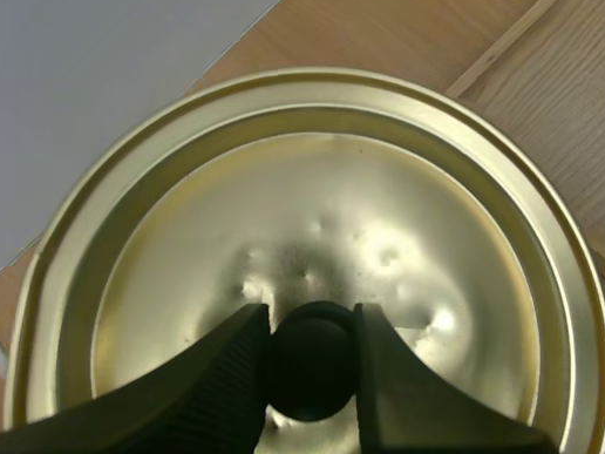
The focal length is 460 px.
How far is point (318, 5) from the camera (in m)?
0.33
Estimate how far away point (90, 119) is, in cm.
33.9
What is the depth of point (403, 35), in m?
0.31
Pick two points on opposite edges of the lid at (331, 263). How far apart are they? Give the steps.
Physical size ≈ 15.7 cm
Opposite edges: (46, 234), (601, 292)
Size in pixels = √((601 - 46)² + (292 - 234)²) = 558 px
